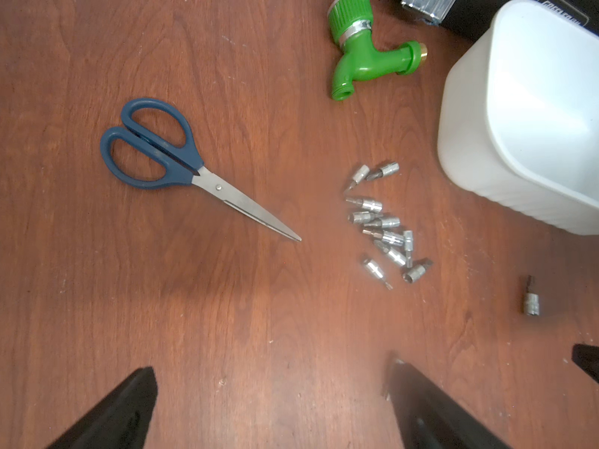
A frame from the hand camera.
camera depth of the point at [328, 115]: 24.6 cm
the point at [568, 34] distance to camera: 28.4 cm
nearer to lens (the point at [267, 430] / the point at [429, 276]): the point at [267, 430]
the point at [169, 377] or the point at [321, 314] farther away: the point at [321, 314]
